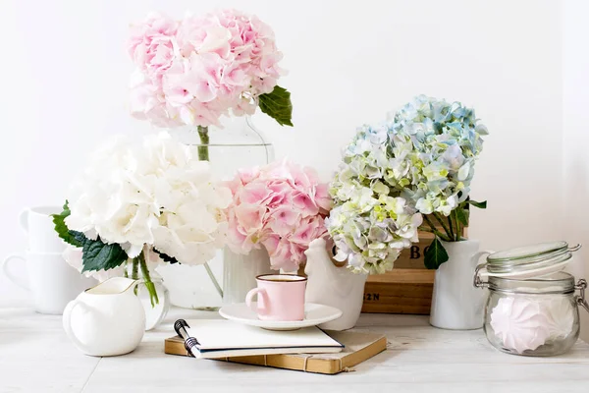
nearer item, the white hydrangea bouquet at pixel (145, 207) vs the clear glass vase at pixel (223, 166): The white hydrangea bouquet.
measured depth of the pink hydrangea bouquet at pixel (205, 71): 4.7 ft.
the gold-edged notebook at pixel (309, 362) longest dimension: 0.8 ft.
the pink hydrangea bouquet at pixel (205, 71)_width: 0.6 ft.
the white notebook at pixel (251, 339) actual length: 0.6 ft.
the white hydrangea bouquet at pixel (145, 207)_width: 0.7 ft.
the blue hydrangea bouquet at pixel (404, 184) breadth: 0.6 ft.
